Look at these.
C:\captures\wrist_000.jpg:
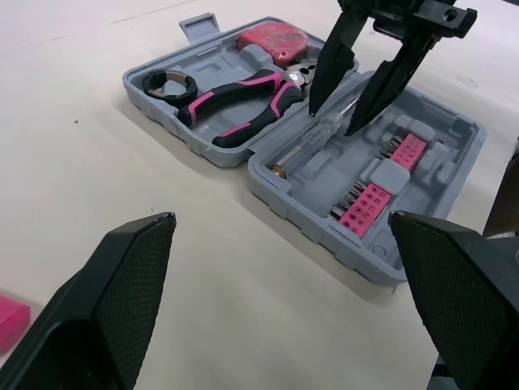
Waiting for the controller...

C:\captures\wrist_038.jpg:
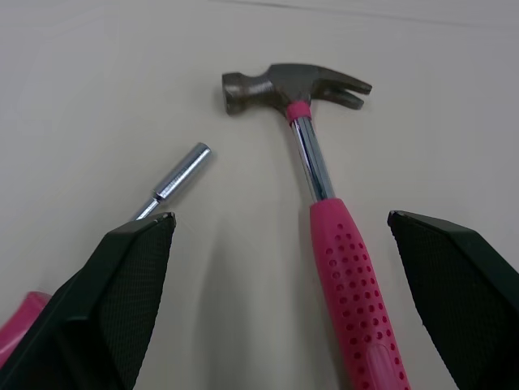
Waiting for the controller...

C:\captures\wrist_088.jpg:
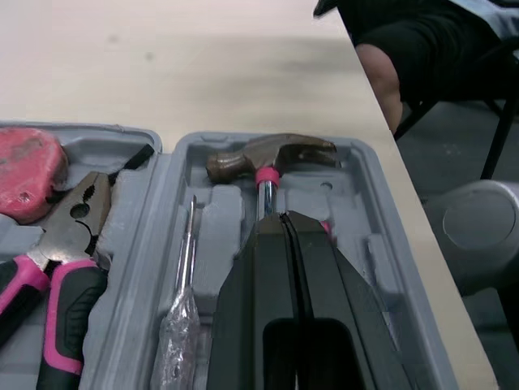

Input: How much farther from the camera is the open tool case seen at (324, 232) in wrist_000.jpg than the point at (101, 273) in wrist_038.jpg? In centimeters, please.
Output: 11.5 centimeters
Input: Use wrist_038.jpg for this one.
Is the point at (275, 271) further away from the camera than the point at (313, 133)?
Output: no
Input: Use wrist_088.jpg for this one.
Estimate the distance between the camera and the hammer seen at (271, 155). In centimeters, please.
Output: about 17.9 centimeters
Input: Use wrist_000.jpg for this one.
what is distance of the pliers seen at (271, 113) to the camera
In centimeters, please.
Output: about 23.8 centimeters
